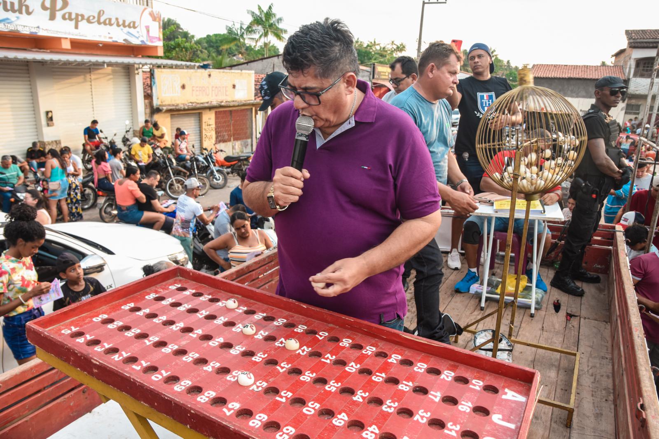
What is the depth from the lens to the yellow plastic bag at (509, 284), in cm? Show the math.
Opposite edges: (498, 286), (526, 286)
Physical size across the view ≈ 26.9 cm
Size in the image = 526 − 498 = 28 px
Focal length ≈ 490 px
Distance = focal length × physical size / size in the image = 490 × 26.9 / 28 = 470.8 cm
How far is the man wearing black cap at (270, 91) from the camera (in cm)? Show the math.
Opposite edges: (273, 71), (271, 109)
Physical size across the view ≈ 32.6 cm
Size in the image = √((273 − 271)² + (109 − 71)²) = 38 px
Distance = focal length × physical size / size in the image = 490 × 32.6 / 38 = 420.4 cm
